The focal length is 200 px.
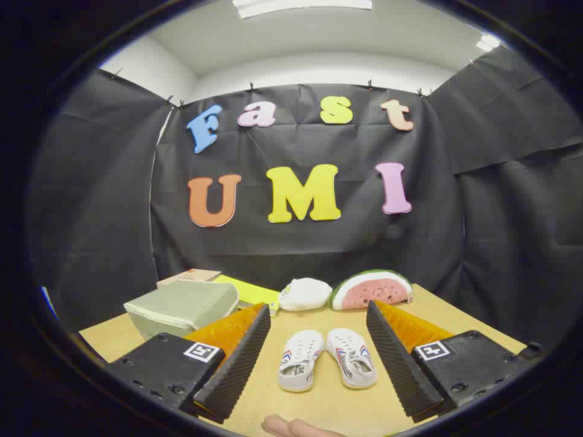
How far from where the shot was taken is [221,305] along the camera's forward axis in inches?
15.03

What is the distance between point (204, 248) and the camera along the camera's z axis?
0.936 m

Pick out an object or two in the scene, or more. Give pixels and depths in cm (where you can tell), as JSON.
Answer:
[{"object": "flat tan box", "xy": [189, 277]}, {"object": "yellow sheet", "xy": [250, 291], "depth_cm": 66.1}]

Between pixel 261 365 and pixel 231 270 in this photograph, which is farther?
pixel 231 270

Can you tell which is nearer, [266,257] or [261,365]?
[261,365]

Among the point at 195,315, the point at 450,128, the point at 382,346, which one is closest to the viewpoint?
the point at 382,346

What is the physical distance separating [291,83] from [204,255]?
4.191 ft

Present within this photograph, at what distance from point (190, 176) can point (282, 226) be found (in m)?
0.610

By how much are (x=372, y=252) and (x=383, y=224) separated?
0.530 ft

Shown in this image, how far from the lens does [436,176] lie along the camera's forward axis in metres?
0.808

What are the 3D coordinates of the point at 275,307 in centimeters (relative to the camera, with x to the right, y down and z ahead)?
(-6.5, 34.5, 60.4)

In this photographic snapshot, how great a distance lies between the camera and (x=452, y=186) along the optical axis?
2.565ft

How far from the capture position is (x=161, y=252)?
93.4cm

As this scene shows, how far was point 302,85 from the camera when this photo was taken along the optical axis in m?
0.952

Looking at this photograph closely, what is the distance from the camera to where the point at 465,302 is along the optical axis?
2.164ft

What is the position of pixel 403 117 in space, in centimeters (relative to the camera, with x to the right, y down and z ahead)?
(62.4, -69.7, 85.8)

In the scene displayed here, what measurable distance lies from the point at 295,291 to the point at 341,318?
183 mm

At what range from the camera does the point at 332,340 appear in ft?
1.135
